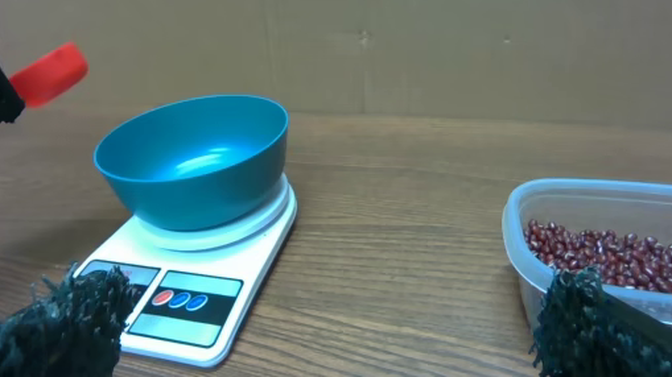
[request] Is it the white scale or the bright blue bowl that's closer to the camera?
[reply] white scale
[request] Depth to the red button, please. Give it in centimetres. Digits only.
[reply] 31.8
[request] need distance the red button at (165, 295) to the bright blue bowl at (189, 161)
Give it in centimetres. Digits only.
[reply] 16.3
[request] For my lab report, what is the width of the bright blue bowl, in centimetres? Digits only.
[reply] 13.7
